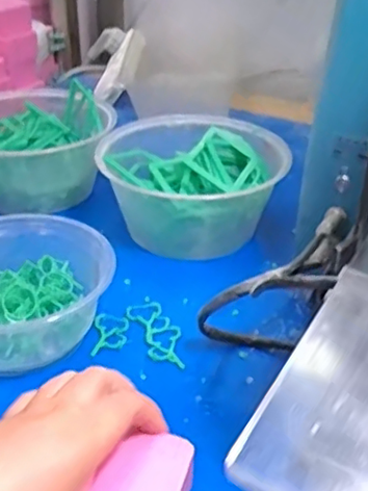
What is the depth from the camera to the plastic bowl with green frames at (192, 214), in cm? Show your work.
Edges: (94, 159), (292, 159)
Real size parallel to the image plane: about 18.1 cm
Apparent size = 292 - 94 = 198 px
Focal length: about 630 px
Depth = focal length * real size / apparent size = 630 * 18.1 / 198 = 57.6 cm
